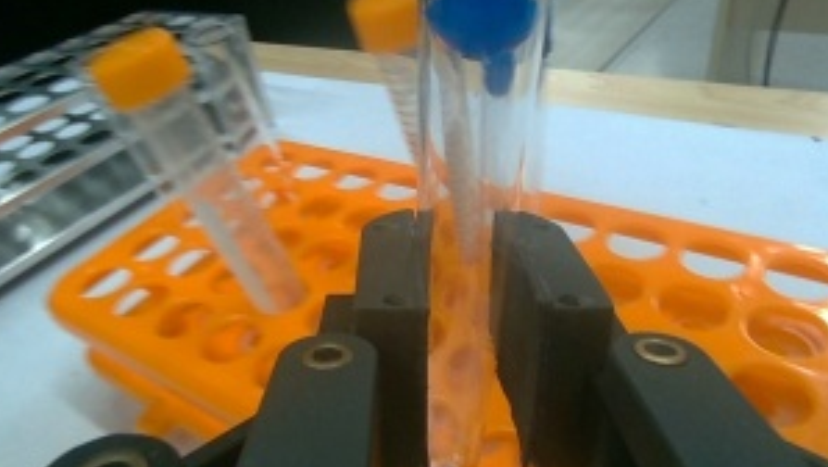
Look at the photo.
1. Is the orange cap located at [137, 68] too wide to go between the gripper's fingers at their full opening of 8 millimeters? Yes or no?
yes
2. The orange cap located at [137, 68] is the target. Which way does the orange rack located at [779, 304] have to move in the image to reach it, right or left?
left
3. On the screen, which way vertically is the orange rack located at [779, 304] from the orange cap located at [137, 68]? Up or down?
down
